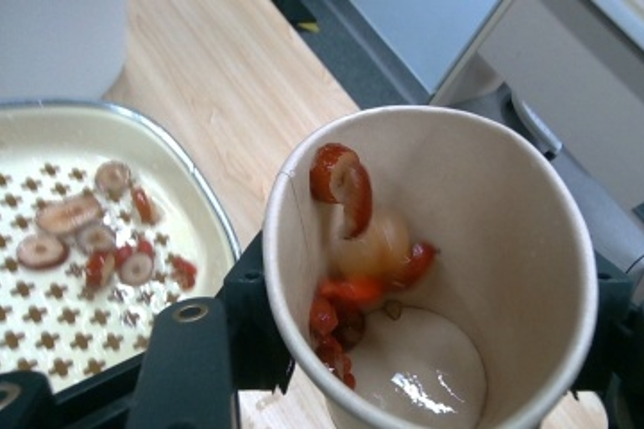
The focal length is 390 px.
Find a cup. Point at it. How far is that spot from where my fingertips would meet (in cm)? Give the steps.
Where the fingertips would meet: at (407, 237), depth ≈ 11.2 cm
Cup: at (498, 222), depth ≈ 10.6 cm
Forward = object depth − fingertip depth = 10.6 − 11.2 = -0.6 cm
Right of the fingertips ≈ 2.4 cm
Down from the fingertips ≈ -0.4 cm
Straight-line distance = √(forward² + right² + down²) = √((-0.6)² + 2.4² + (-0.4)²) = 2.5 cm
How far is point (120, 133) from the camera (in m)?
0.200
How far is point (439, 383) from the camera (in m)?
0.120
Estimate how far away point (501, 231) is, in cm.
10.5
